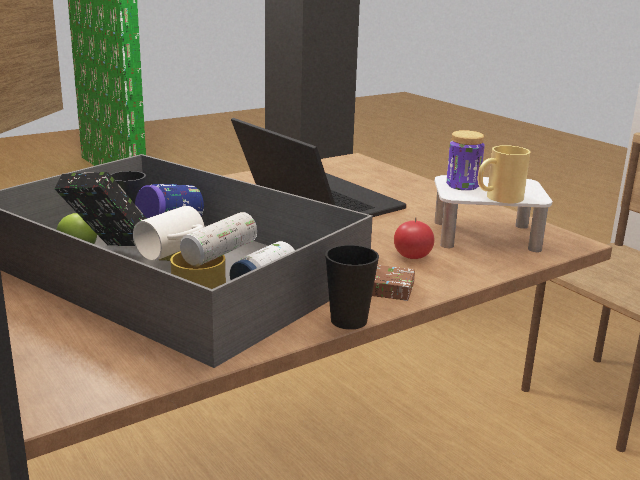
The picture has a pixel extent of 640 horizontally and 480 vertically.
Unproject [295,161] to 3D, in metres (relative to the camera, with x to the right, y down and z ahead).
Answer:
(-0.052, -0.165, 1.596)

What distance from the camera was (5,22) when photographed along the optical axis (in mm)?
5554

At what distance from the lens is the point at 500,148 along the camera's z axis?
58.82 inches

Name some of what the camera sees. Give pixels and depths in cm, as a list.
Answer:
- jar (168, 199): 143.8 cm
- can (218, 239): 120.4 cm

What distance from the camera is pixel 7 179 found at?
4.60m

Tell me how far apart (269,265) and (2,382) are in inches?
15.96

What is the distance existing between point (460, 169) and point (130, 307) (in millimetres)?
718

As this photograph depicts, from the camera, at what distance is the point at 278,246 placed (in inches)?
51.73

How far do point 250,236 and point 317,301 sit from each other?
6.12 inches

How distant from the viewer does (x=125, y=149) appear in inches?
173.59

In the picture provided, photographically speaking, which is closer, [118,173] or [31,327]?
[31,327]

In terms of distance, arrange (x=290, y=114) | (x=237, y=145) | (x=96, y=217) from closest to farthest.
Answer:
(x=96, y=217)
(x=290, y=114)
(x=237, y=145)

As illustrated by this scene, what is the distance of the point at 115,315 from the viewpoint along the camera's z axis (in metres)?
1.18

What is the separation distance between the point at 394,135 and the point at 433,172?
1.01m

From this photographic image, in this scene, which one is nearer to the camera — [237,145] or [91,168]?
[91,168]

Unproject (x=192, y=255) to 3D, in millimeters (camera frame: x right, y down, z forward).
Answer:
(-200, 24, 1192)

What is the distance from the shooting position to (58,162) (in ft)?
16.32

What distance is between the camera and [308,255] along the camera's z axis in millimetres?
1194
